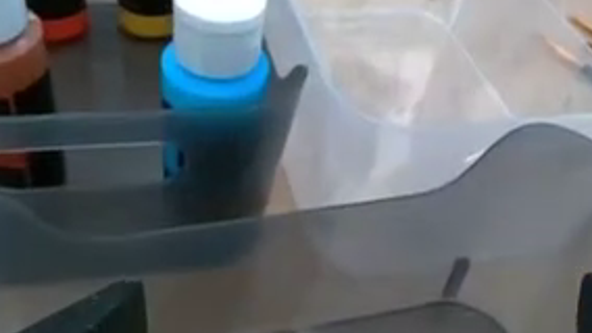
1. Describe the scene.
Several capped bottles, including a bright blue one, stand in or behind a smoky grey see-through plastic container. A clear plastic container sits to the right, with what look like thin sticks or brushes near the top right corner. Dark gripper parts show along the bottom edge.
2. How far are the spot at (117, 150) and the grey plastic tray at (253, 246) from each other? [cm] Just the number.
5.2
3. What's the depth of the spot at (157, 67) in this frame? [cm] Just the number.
34.6
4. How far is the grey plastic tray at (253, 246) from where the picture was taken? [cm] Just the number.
21.5
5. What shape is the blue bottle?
Roughly cylindrical
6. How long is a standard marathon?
About 42.2 kilometres
